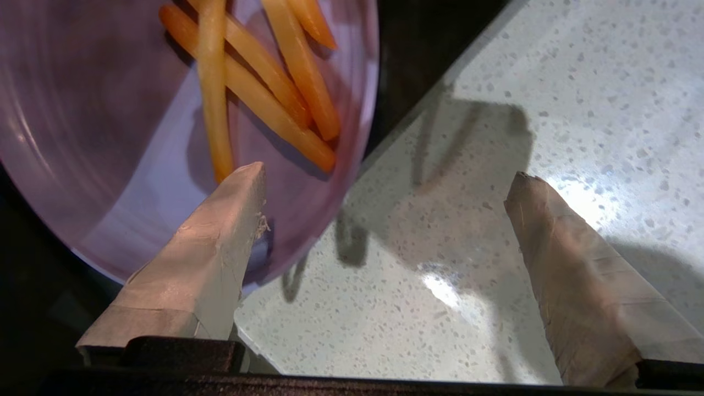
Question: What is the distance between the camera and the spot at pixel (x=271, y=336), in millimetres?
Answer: 254mm

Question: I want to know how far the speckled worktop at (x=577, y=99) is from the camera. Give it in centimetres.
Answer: 16.0cm

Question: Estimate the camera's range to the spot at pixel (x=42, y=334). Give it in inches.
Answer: 8.9in

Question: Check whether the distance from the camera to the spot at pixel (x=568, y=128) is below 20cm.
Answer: yep

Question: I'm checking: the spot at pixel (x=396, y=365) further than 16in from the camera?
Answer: nope

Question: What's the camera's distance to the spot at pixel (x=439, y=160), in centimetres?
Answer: 18.6cm

